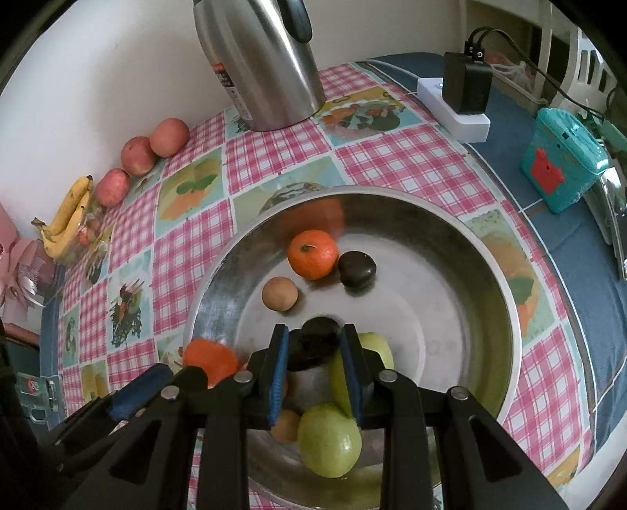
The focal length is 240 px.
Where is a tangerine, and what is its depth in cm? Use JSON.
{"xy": [312, 252], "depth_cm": 16.2}
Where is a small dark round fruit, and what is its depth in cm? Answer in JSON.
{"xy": [357, 268], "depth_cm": 16.0}
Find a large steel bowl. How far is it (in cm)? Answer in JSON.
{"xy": [441, 301], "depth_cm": 15.1}
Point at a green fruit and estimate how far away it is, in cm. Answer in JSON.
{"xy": [329, 438], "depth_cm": 10.9}
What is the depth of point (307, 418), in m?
0.123
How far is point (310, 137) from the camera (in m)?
0.248
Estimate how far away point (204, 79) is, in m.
0.286
